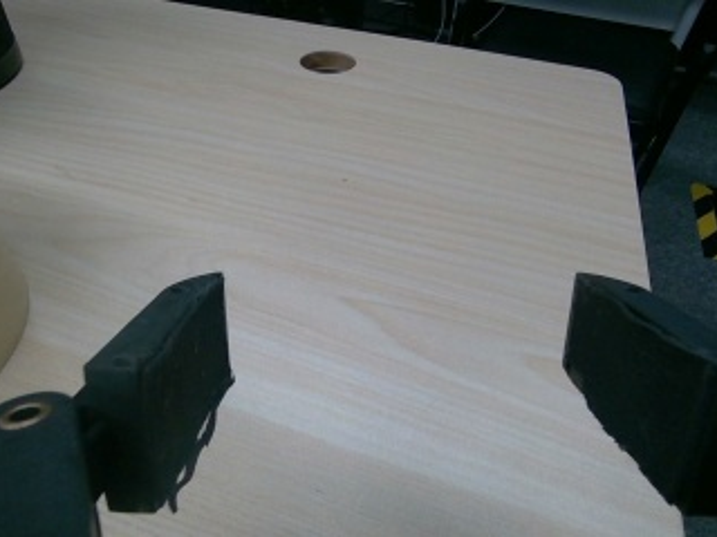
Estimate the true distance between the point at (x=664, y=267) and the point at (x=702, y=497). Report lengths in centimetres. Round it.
roughly 133 centimetres
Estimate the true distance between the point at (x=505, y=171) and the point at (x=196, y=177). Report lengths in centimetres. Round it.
roughly 20 centimetres
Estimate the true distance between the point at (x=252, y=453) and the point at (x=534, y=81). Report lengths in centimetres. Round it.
roughly 38 centimetres
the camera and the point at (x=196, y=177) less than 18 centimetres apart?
no
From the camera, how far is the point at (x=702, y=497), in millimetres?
roughly 69 millimetres
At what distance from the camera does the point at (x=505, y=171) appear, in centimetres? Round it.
roughly 32 centimetres
